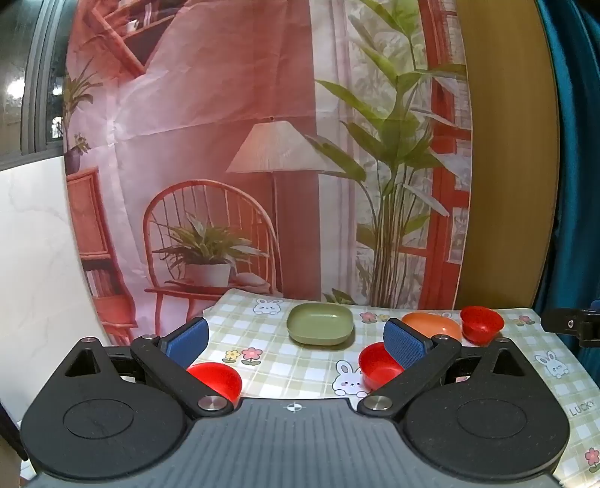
**Question:** Point to an orange plate.
**Answer:** (431, 325)

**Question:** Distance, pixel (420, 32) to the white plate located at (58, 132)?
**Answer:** Not visible

**Question:** What is the depth value of the green plate?
**Answer:** 63.9 cm

**Question:** Estimate the distance from the camera to pixel (323, 105).
**Answer:** 57.3 cm

**Question:** How far into the scene is the checked tablecloth located at (308, 372), counting from the camera?
**Answer:** 49.7 cm

**Question:** Does pixel (102, 267) fall at a range of less than 50 cm from the camera?
**Answer:** Nope

